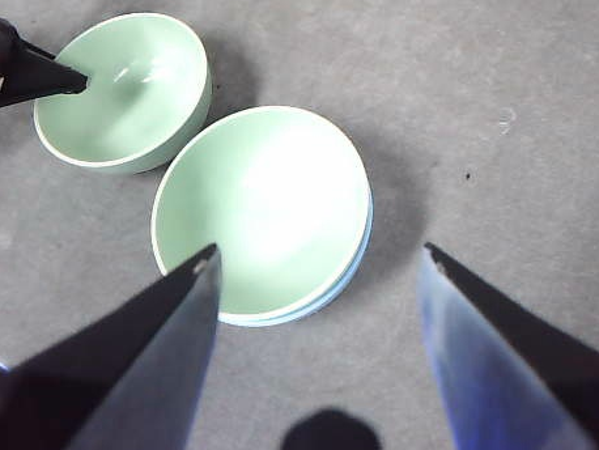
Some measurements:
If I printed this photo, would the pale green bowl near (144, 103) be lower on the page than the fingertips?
No.
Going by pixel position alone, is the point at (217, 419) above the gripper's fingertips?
No.
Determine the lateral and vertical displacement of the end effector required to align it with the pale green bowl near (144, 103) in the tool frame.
To center the pale green bowl near (144, 103) on the tool axis, the gripper moves 146 mm to the left and 74 mm down.
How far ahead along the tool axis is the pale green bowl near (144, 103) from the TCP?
Around 355 mm to go.
